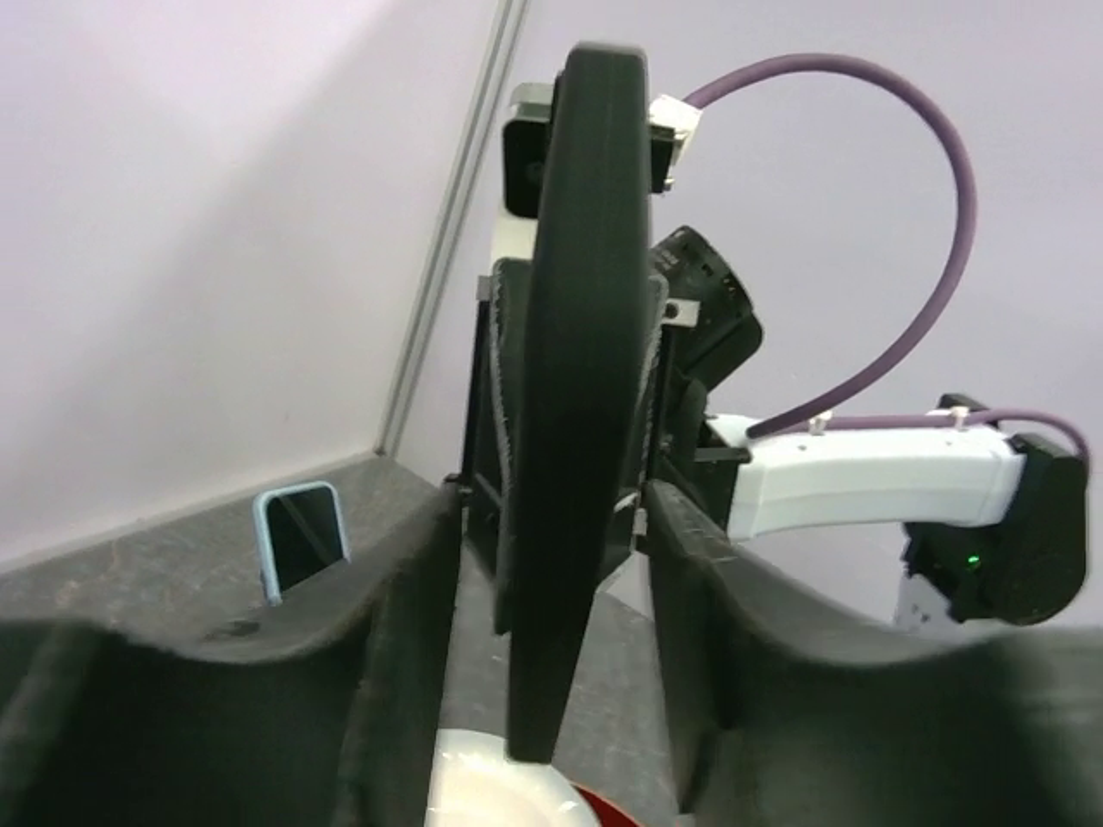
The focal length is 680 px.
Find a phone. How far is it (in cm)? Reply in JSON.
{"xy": [297, 517], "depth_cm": 56.4}
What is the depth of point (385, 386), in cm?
105.0
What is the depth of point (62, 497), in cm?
67.1
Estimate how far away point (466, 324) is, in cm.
101.7
